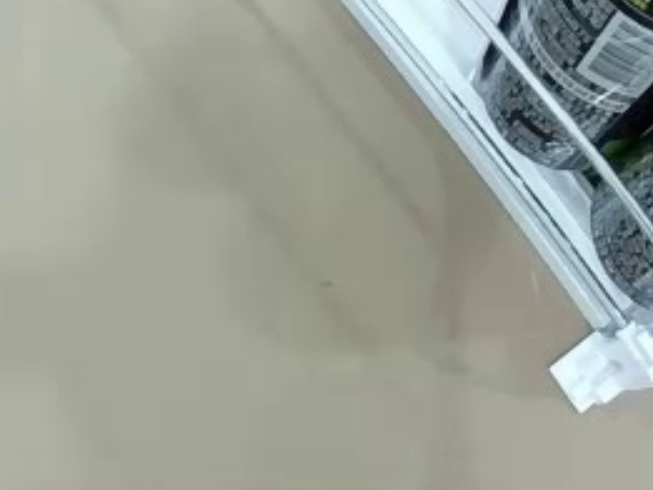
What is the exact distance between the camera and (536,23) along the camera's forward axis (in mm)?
205

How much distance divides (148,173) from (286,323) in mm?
62

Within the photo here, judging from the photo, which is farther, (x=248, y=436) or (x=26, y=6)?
(x=26, y=6)

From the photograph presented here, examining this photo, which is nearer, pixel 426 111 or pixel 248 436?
pixel 248 436

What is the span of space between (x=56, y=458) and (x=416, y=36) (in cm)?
16.9

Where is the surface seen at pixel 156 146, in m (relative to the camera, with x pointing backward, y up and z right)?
(-0.273, 0.031, -0.052)

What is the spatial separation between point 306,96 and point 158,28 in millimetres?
52

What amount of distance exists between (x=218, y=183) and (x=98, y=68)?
55mm

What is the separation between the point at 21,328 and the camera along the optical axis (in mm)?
261

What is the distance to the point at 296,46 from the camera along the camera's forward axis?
0.28 metres

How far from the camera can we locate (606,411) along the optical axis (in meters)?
0.27

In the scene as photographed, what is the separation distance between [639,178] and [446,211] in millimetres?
69

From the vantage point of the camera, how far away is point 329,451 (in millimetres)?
260

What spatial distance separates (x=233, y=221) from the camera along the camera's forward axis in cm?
27.0

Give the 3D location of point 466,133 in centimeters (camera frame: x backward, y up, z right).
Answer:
(-27.3, 3.4, 4.3)

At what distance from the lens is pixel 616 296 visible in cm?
25.8

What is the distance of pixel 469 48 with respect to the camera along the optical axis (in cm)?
27.4

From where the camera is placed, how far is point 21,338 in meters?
0.26

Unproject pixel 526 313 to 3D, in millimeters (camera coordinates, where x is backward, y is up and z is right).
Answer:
(-270, -21, 61)

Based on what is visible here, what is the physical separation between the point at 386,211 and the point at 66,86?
108 millimetres
